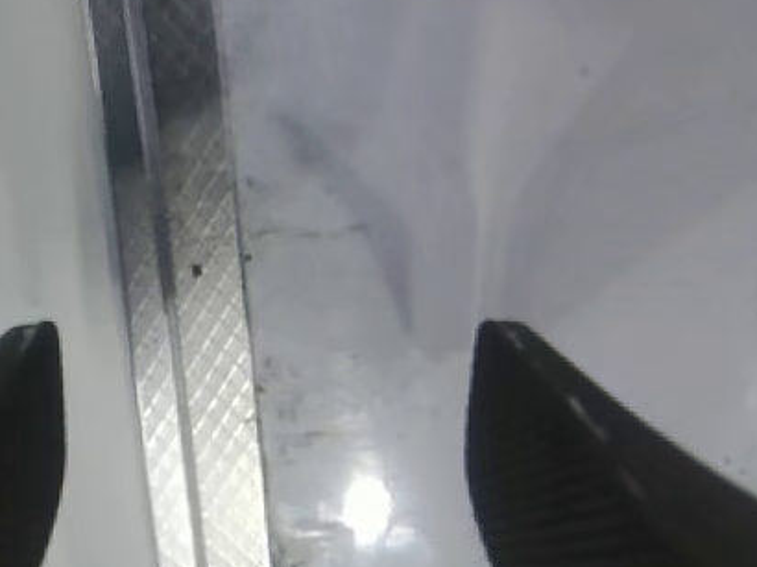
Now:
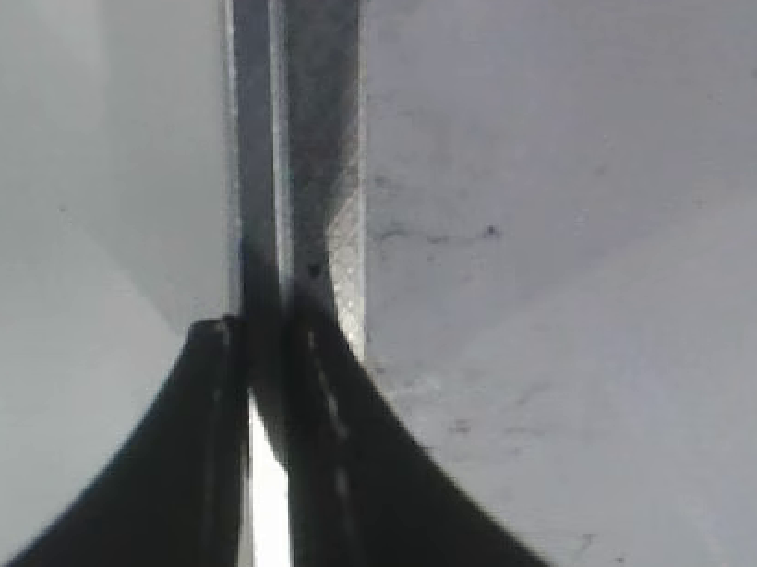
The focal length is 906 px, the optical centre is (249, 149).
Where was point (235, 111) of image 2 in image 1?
[113, 122]
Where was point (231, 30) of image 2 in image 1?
[105, 48]
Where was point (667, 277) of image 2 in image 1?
[521, 264]
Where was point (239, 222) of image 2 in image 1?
[123, 225]
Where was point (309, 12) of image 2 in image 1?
[174, 29]
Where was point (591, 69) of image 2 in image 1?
[434, 74]
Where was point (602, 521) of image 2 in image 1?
hidden
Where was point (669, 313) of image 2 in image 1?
[526, 296]
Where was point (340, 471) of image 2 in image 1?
on the gripper
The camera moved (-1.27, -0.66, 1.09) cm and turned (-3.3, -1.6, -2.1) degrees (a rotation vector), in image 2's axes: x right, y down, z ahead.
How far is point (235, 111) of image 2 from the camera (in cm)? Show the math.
In image 1: (113, 122)
Lens distortion: small
Without the rotation = (113, 122) rotated by (3.3, 1.6, 2.1) degrees = (140, 65)
Parallax in x = 140 - 235 = -95 px
Pixels from centre = 140 - 249 = -109 px
Depth = (focal length * move right - pixels from centre * move ahead) / parallax = (906 * (-1.27) - (-109) * 1.09) / (-95) = (-1150.62 - (-118.81)) / (-95) = -1031.81 / (-95) = 10.9 cm
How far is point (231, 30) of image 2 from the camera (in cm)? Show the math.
In image 1: (105, 48)
Lens distortion: small
Without the rotation = (105, 48) rotated by (3.3, 1.6, 2.1) degrees = (135, -9)
Parallax in x = 135 - 231 = -96 px
Pixels from centre = 135 - 249 = -114 px
Depth = (focal length * move right - pixels from centre * move ahead) / parallax = (906 * (-1.27) - (-114) * 1.09) / (-96) = (-1150.62 - (-124.26)) / (-96) = -1026.36 / (-96) = 10.7 cm
